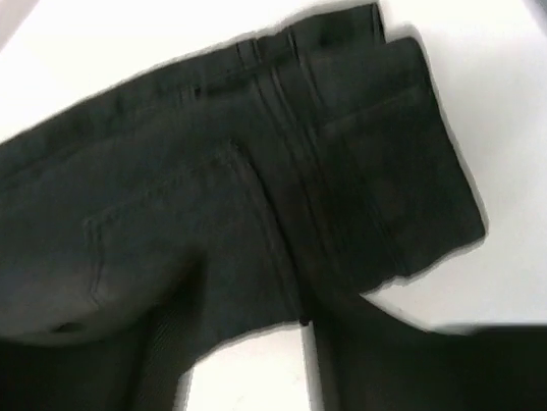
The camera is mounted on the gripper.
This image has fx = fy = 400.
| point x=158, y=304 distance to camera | 3.8 in |
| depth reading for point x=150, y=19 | 8.9 in |
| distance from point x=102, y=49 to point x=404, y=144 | 7.4 in |
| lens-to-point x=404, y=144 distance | 9.0 in |
